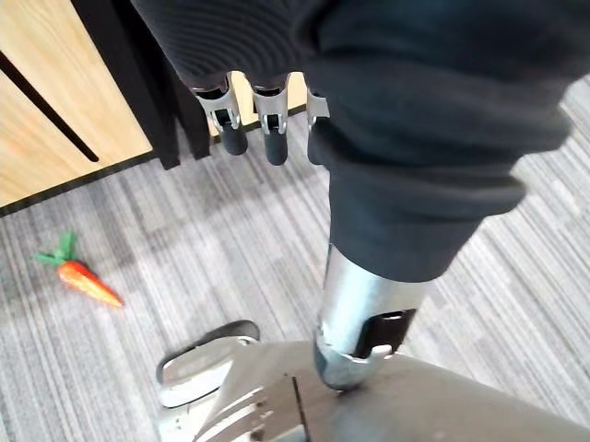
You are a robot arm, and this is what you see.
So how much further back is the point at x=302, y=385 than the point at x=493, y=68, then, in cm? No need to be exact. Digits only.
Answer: 6
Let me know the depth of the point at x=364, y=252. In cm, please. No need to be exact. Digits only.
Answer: 6
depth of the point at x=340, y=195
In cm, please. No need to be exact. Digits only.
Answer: 6
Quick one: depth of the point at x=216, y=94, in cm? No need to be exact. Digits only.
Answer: 13
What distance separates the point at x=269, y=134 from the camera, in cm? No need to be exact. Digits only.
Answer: 17
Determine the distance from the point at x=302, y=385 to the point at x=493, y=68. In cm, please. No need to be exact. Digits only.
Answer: 10
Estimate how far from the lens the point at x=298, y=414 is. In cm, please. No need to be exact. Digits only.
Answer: 8
